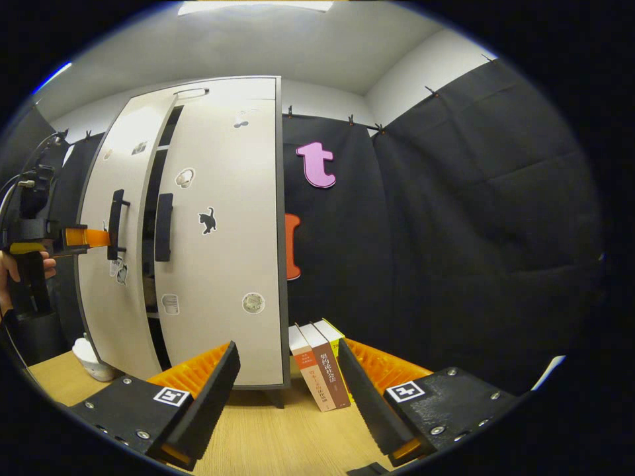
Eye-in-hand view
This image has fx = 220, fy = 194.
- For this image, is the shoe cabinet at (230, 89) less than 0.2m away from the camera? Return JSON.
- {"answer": false}
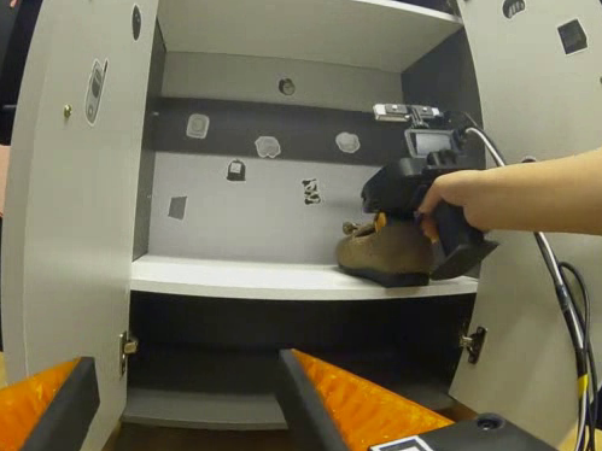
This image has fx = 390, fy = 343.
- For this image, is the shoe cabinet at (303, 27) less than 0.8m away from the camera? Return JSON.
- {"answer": true}
